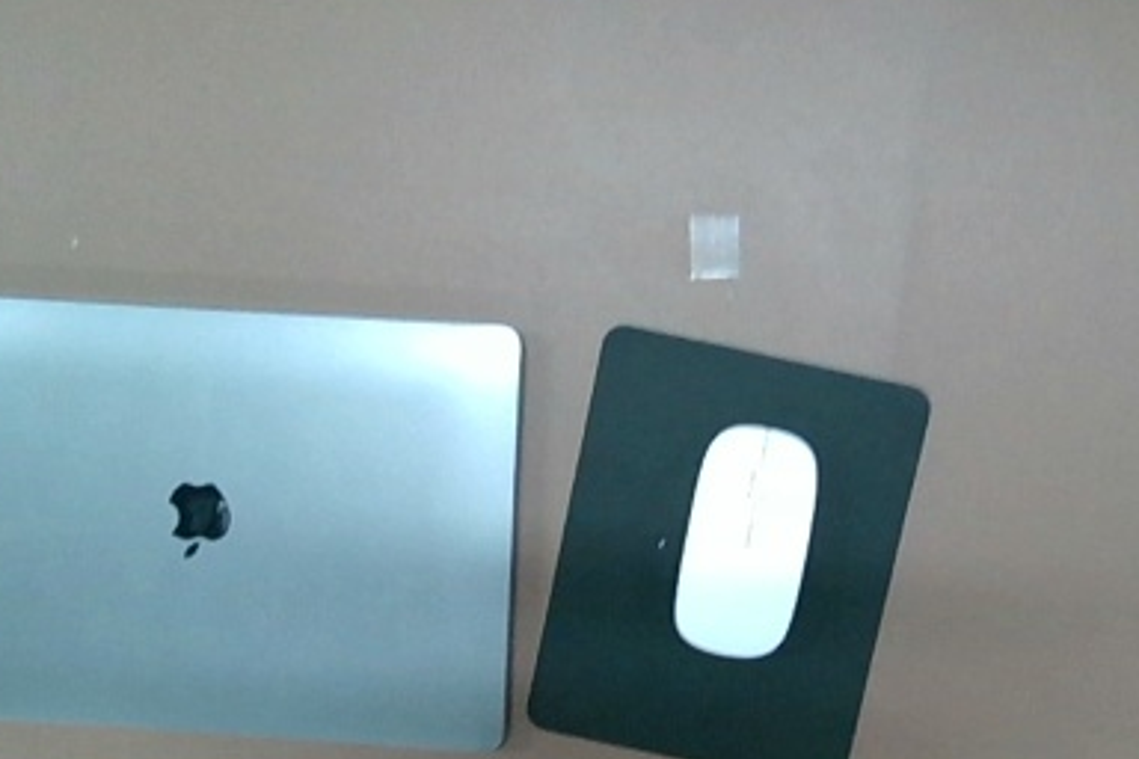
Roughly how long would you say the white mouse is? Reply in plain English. Based on the photo, the length of the white mouse is estimated at 116 millimetres.
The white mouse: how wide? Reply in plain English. The real width of the white mouse is roughly 60 millimetres.
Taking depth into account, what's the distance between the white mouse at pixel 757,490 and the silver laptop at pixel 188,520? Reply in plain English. distance from the white mouse at pixel 757,490 to the silver laptop at pixel 188,520 is roughly 279 millimetres
